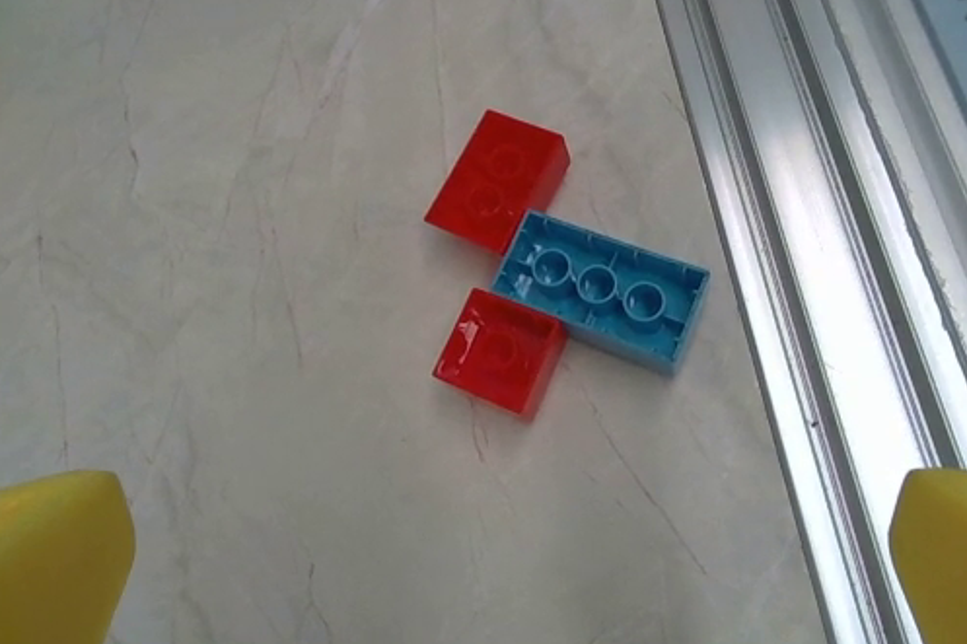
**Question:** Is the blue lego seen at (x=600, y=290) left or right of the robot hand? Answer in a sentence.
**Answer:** In this image, the blue lego seen at (x=600, y=290) sits on the gripper's right.

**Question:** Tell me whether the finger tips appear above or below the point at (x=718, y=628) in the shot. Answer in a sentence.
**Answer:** The finger tips appear above the point at (x=718, y=628) in the shot.

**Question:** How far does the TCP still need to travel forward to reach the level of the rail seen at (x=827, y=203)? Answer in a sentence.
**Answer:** The approach depth from the fingertips to the rail seen at (x=827, y=203) is about 169 mm.

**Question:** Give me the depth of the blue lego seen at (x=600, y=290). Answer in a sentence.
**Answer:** From the viewpoint of this photo, the blue lego seen at (x=600, y=290) is 247 mm away.

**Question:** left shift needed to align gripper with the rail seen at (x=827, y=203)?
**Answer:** No

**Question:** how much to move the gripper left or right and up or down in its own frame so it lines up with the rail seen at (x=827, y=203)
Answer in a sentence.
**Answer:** To center the rail seen at (x=827, y=203) on the tool axis, the gripper moves 110 mm to the right and 35 mm down.

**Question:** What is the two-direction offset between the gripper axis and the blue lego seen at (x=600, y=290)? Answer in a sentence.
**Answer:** The in-plane displacement from the gripper axis to the blue lego seen at (x=600, y=290) amounts to 30 mm to the right and 55 mm down.

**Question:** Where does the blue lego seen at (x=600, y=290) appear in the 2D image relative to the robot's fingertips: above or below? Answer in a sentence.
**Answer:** The blue lego seen at (x=600, y=290) appears above the robot's fingertips in the 2D image.

